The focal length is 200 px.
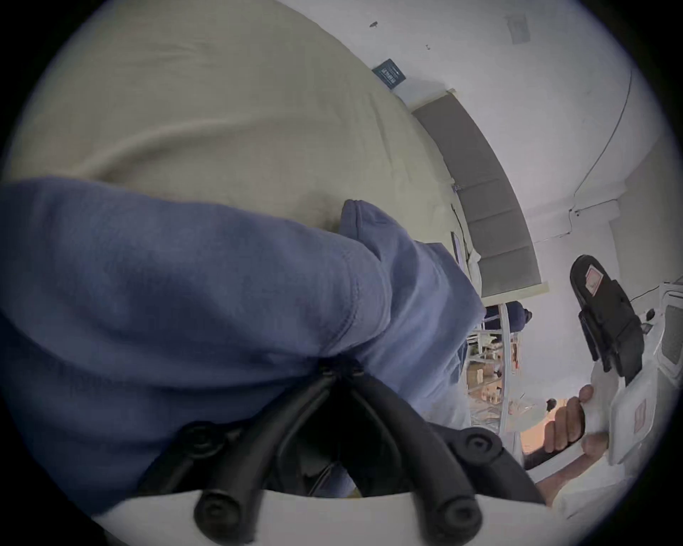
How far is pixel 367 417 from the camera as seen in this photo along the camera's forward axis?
65 mm

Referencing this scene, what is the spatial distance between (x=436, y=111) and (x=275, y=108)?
3.959ft

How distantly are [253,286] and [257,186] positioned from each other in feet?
0.17

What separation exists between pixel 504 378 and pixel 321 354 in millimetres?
1088

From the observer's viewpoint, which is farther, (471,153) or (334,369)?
(471,153)

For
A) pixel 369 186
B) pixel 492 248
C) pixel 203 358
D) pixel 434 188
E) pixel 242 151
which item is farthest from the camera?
pixel 492 248

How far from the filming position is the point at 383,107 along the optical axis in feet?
1.16

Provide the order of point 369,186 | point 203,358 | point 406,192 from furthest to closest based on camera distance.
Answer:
1. point 406,192
2. point 369,186
3. point 203,358

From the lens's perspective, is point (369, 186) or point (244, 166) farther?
point (369, 186)

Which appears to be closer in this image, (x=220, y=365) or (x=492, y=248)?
(x=220, y=365)

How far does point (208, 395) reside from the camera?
0.06 m

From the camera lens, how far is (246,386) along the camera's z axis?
7.4cm

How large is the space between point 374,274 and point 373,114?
1.062 feet

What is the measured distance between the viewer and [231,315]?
65mm

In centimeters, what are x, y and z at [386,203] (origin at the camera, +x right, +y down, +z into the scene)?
(4.8, -7.7, 20.9)

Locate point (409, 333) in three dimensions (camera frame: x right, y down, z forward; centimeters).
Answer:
(4.4, 3.9, 12.4)

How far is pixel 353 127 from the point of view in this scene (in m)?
0.20

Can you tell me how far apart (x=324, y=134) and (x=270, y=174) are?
0.09m

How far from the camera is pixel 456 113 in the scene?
74.0cm

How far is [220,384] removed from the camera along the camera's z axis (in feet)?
0.22

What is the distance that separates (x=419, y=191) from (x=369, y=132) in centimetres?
16.2

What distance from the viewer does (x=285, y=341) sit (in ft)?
0.26

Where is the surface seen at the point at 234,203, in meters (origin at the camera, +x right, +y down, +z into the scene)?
(-0.048, -0.031, 0.078)
